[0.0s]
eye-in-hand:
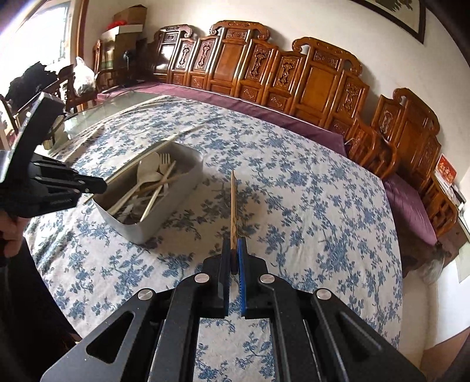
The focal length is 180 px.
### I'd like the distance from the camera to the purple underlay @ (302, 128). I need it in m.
It's about 0.985 meters away.

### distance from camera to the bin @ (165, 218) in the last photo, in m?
Roughly 0.284 meters from the viewpoint.

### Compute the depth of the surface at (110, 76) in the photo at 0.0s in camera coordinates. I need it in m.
It's roughly 1.144 meters from the lens.

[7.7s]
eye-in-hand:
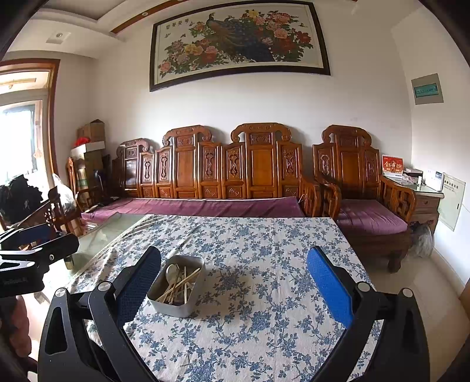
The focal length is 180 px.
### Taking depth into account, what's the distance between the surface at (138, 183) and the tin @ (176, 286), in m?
Approximately 1.662 meters.

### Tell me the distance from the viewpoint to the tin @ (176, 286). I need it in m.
It's roughly 0.456 meters from the lens.

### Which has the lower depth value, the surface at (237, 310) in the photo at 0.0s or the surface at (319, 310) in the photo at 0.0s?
the surface at (319, 310) in the photo at 0.0s

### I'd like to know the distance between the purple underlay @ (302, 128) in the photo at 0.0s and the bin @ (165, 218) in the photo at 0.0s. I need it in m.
approx 0.992 meters

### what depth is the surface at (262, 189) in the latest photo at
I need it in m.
Roughly 1.539 meters.

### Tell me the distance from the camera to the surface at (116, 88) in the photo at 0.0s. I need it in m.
Maybe 1.192 meters.

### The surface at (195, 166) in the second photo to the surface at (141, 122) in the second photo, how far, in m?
0.853 meters

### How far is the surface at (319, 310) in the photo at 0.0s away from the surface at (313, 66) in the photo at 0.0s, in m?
It comes to 1.388 meters.

